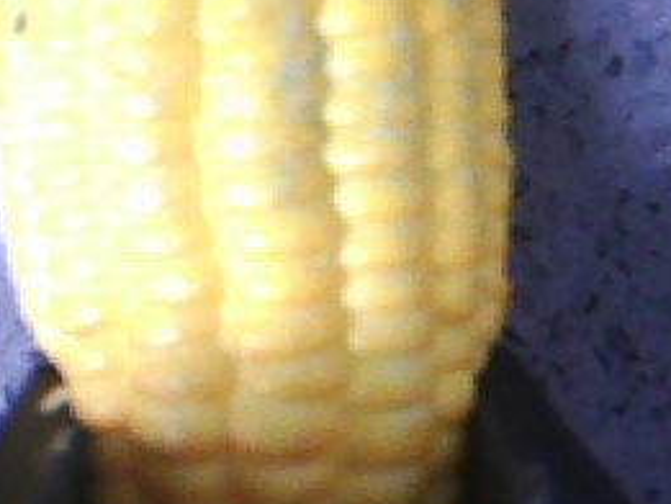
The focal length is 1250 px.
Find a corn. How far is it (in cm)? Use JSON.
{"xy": [240, 9], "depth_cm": 9.0}
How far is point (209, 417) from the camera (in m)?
0.089
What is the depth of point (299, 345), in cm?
8.9
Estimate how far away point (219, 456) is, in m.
0.089
